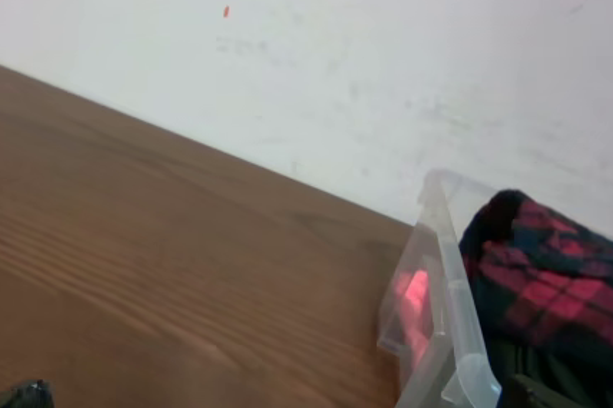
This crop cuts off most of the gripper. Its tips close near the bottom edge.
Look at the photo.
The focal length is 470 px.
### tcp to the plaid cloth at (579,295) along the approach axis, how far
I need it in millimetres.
about 147 millimetres

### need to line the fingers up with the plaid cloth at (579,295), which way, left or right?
right

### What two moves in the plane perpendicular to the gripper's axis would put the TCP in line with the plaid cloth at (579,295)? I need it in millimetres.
176 millimetres right; 71 millimetres down

